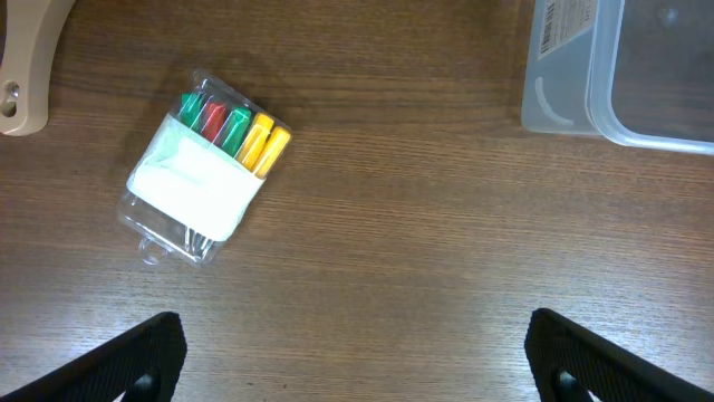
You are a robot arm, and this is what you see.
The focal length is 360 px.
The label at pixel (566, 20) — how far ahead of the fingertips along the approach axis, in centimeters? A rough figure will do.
14
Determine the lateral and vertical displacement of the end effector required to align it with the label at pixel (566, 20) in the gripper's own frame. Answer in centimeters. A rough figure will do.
right: 11; up: 7
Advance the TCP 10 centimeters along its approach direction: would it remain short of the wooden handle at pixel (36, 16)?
yep
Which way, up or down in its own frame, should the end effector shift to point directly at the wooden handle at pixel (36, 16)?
up
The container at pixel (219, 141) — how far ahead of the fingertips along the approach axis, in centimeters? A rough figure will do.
15
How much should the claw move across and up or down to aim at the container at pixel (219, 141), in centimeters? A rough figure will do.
left: 8; up: 1
